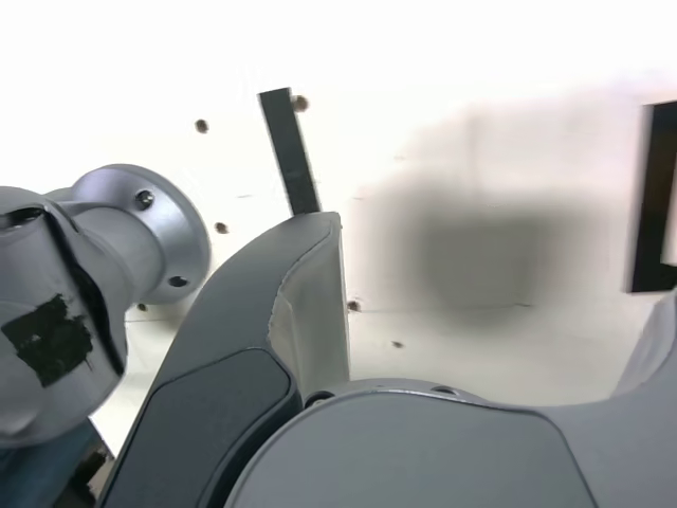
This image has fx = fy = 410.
Which is nearest the camera out of the surface at 243,98 and the surface at 32,214?
The surface at 32,214.
Estimate how far from the lens the surface at 425,377 is.
30.0 cm.
How far into the scene is the black strip seen at 291,158, counting from the camera?
24.4 cm.
Can you tell how far the surface at 335,75 is from the camera?
21.7 cm.
Find the distance between the surface at 676,141 and the camera.
19.8 cm.
What's the range from the camera to the surface at 47,114?
26.6 cm.
Estimate how far from the lens the surface at 542,267 is.
24.2 cm.
